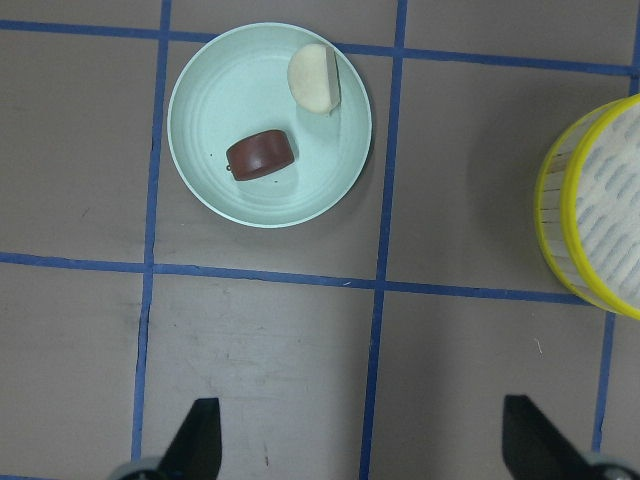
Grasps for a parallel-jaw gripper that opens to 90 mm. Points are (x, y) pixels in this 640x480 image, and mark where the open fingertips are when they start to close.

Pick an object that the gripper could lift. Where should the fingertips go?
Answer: [[252, 131], [271, 186]]

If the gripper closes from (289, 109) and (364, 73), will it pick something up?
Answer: Yes

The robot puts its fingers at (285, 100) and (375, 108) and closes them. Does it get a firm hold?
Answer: Yes

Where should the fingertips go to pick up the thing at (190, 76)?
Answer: [[290, 116], [366, 73]]

